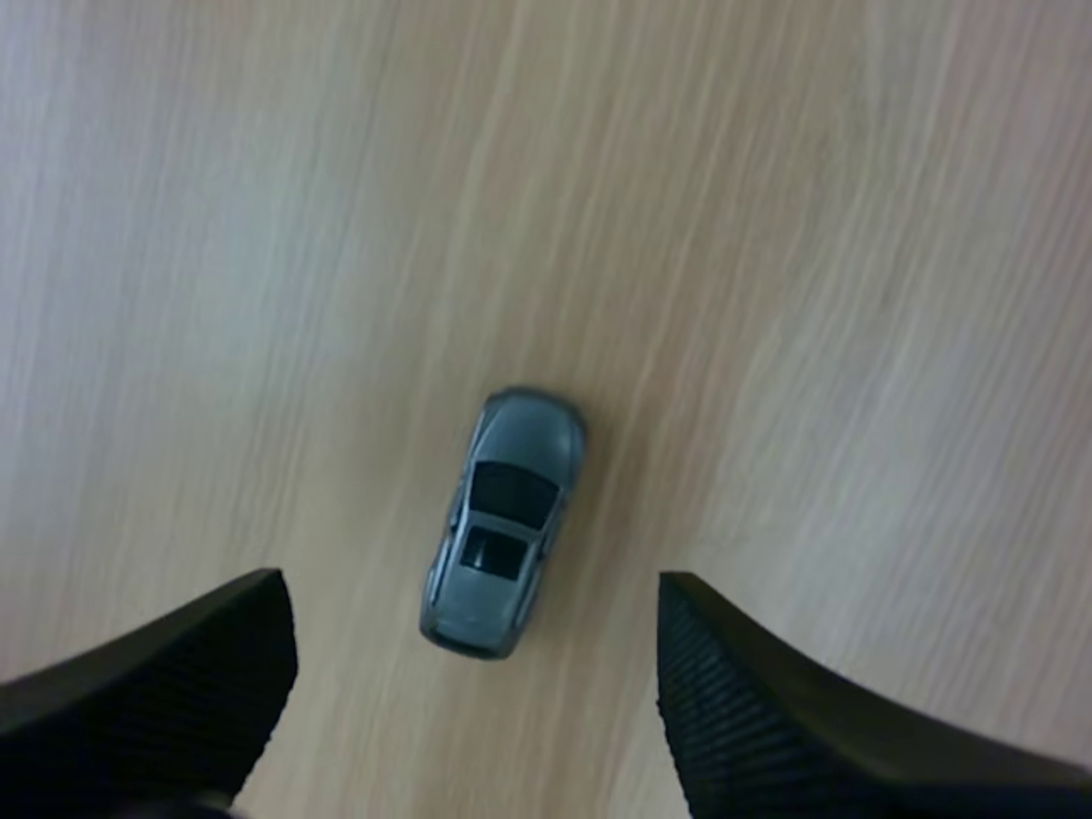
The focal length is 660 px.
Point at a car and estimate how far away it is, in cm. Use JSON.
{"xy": [505, 521], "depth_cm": 15.6}
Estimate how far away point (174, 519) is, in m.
0.18
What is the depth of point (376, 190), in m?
0.17
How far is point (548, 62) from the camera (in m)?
0.16
